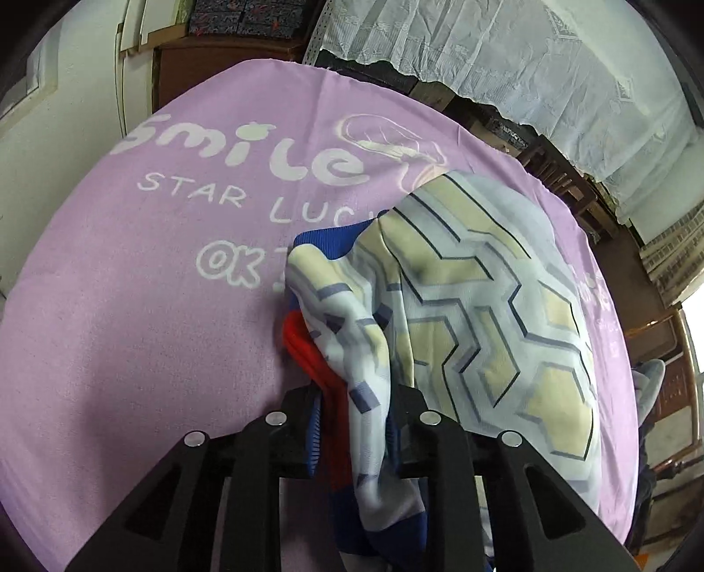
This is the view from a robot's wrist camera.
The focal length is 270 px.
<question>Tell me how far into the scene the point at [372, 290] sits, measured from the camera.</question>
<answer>13.6 centimeters</answer>
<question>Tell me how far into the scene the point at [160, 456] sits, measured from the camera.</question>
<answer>8.2 centimeters</answer>
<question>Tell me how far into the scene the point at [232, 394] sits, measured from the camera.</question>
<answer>11.1 centimeters</answer>
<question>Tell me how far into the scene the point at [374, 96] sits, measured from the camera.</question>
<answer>35.4 centimeters</answer>
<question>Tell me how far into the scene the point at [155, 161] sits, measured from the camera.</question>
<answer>15.0 centimeters</answer>
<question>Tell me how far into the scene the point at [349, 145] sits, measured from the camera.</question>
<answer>24.6 centimeters</answer>
